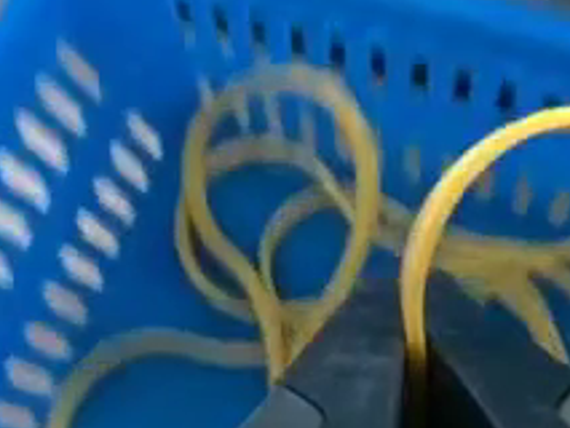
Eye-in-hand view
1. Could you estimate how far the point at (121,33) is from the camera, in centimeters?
roughly 15.2cm
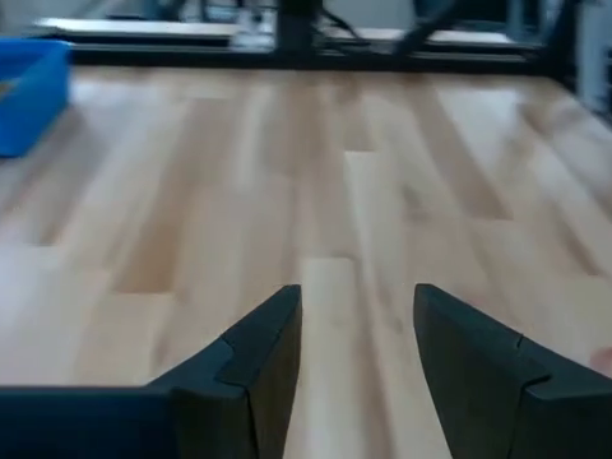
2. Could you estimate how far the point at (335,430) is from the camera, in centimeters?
roughly 21.0cm
